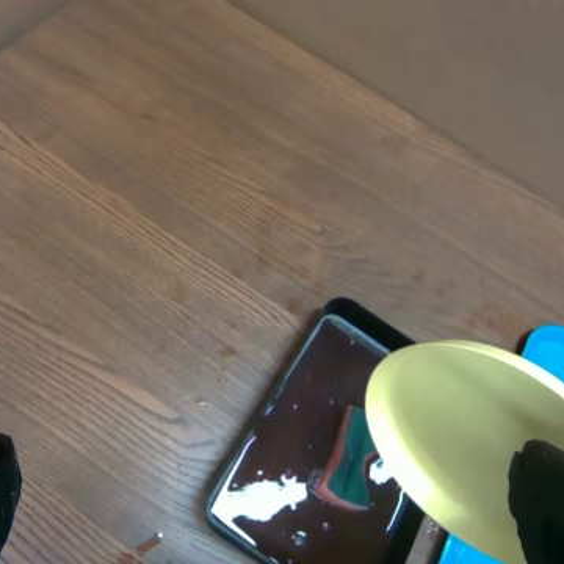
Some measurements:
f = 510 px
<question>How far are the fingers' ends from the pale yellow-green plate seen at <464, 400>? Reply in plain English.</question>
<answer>It's 29.1 centimetres.</answer>
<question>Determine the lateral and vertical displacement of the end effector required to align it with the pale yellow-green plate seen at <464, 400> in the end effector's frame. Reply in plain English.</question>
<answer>It's 13.6 centimetres to the right and 15.3 centimetres down in the gripper's frame.</answer>
